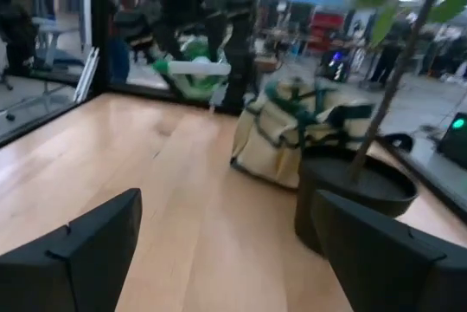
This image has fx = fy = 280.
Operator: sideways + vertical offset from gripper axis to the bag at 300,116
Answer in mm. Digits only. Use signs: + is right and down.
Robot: [110, 23]
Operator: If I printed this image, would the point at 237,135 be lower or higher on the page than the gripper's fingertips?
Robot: Higher
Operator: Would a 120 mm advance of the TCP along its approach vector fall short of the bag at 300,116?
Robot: Yes
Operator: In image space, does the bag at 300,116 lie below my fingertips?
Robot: No
